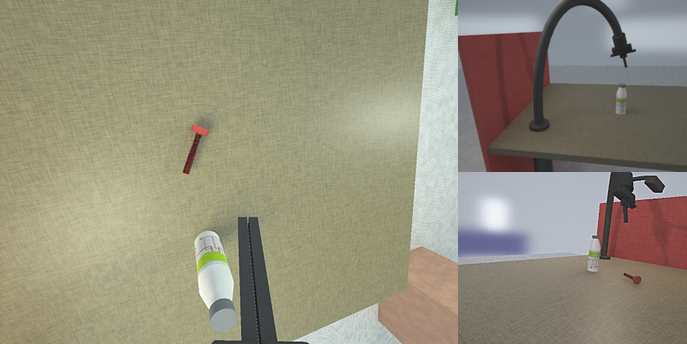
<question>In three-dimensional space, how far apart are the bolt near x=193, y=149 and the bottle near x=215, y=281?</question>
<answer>Around 18.5 cm</answer>
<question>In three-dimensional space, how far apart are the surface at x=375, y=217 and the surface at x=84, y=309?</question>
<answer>Around 62.4 cm</answer>
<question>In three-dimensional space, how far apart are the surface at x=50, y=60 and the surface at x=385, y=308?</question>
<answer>Around 241.5 cm</answer>
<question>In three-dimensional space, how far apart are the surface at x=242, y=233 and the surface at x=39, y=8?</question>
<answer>Around 36.0 cm</answer>
